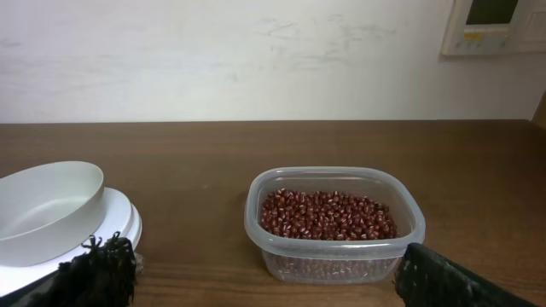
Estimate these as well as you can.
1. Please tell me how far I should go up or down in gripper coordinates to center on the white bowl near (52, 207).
Down 11.7cm.
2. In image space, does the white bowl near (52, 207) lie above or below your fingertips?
Above.
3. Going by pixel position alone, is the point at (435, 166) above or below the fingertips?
Above.
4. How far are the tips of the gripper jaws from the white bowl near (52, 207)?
33.5cm.
